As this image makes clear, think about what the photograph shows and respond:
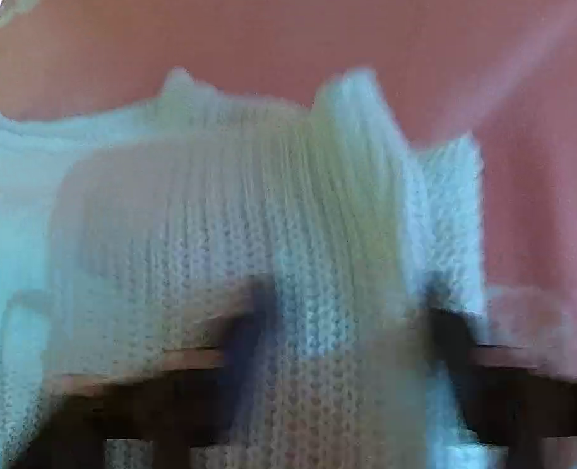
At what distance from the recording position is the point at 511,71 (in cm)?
17.6

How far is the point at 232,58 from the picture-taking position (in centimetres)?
22.6

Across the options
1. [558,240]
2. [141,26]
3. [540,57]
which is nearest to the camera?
[558,240]

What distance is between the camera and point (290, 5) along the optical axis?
23.4cm

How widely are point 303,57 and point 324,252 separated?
0.13m

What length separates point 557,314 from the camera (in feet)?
0.44

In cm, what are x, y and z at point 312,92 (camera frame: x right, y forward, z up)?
(1.2, 20.0, 7.6)

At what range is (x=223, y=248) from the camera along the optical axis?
0.14m

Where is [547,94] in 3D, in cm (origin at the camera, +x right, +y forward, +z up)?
(13.8, 16.6, 7.3)

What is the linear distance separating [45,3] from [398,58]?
1.435 feet

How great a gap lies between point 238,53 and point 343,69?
71mm

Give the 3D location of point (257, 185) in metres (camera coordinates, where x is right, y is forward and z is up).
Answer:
(-0.012, 0.152, 0.019)

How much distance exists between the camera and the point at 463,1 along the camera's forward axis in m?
0.20

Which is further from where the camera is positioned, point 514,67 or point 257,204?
point 514,67

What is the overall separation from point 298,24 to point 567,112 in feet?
0.57

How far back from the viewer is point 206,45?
238mm

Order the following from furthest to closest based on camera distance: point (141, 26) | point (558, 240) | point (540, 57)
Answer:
point (141, 26), point (540, 57), point (558, 240)

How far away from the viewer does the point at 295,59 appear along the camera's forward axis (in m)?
0.21

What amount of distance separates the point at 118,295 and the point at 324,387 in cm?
8.8

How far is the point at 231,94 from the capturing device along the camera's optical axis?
21.5 cm

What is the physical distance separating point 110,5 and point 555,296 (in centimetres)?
40.7

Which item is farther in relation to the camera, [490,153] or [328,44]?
[328,44]

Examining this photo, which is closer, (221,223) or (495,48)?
(221,223)
